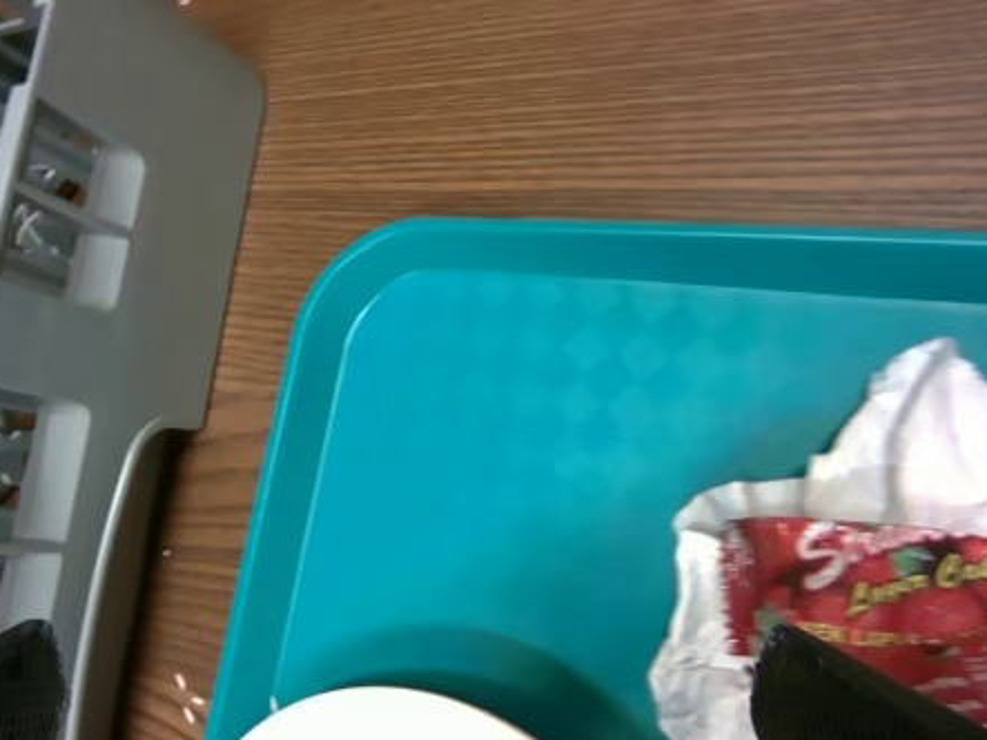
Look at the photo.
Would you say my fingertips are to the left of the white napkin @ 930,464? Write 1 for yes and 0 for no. 1
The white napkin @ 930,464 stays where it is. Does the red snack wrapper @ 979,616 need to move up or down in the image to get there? Up.
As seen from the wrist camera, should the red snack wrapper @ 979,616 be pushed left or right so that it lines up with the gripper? Left.
